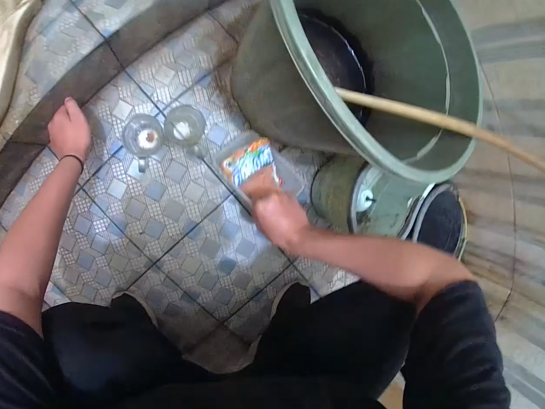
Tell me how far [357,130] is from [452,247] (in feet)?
2.48

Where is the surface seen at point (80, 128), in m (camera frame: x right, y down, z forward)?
(-0.301, -0.125, 0.332)

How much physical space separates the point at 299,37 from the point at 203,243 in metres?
0.51

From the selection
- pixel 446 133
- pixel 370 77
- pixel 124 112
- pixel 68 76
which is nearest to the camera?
pixel 68 76

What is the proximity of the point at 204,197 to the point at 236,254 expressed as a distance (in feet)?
0.54

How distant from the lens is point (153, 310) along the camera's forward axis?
0.59 m

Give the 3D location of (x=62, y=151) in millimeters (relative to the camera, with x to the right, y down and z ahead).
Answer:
(-331, -89, 324)

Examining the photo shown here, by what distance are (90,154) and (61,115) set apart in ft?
0.57

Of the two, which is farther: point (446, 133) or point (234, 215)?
point (234, 215)

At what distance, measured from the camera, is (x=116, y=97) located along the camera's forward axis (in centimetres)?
47.5

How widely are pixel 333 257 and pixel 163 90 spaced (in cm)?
48.4

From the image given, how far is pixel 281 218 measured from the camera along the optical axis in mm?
445

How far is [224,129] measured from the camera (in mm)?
585

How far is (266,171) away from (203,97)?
0.731 feet

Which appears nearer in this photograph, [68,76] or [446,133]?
[68,76]

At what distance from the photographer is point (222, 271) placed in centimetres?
64.2

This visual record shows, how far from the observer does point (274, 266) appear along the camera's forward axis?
69.5 centimetres

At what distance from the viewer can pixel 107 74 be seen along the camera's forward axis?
423 millimetres

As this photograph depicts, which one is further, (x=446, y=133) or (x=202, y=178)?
(x=202, y=178)

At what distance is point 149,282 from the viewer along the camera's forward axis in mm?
577

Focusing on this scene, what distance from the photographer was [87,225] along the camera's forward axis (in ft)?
1.65

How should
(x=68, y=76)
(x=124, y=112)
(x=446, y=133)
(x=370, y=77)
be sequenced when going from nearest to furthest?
(x=68, y=76) < (x=446, y=133) < (x=124, y=112) < (x=370, y=77)

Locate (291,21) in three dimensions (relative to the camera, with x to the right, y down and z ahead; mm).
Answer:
(24, -164, 200)
